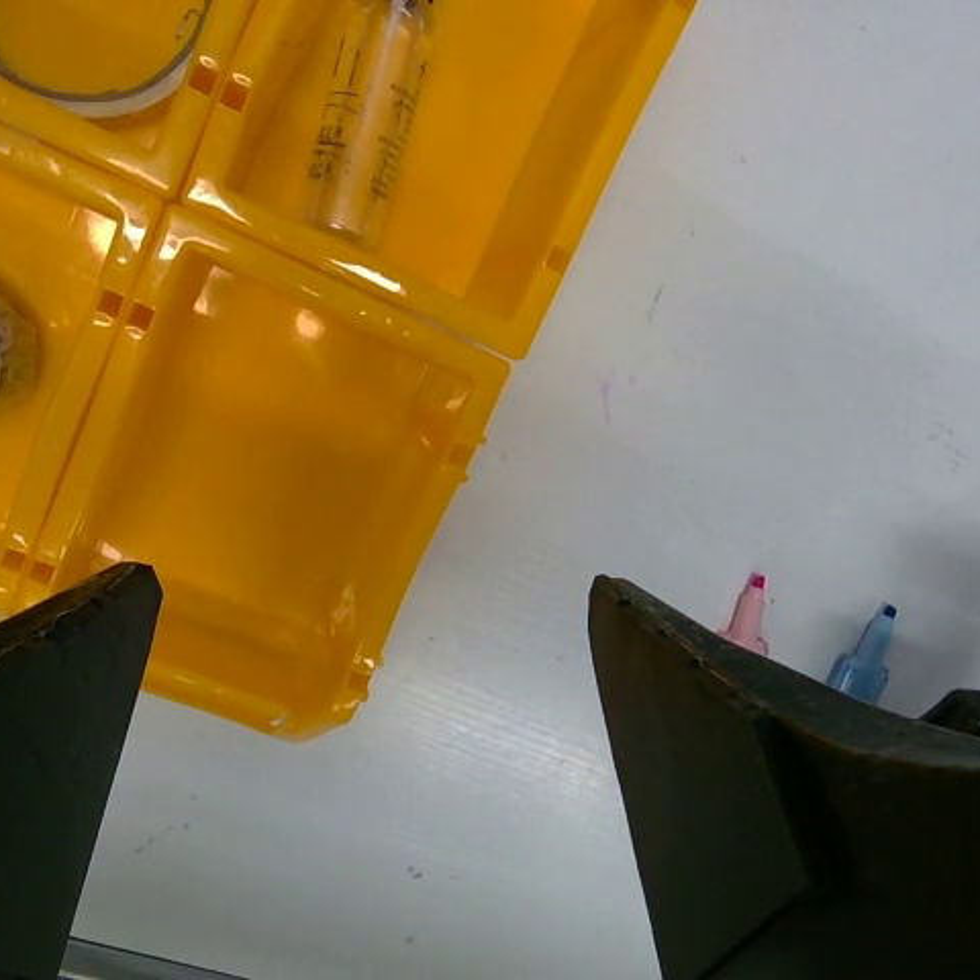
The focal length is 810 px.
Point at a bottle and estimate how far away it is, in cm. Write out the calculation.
Pixel: (380, 70)
Opposite edges: (324, 107), (410, 125)
Size in the image = sqrt((410 - 324)^2 + (125 - 107)^2) = 88 px
Actual size: about 3.2 cm
Depth = focal length * actual size / size in the image = 810 * 3.2 / 88 = 29.5 cm
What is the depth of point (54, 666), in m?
0.109
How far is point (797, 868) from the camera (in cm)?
7.1
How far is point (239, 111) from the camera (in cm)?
23.4
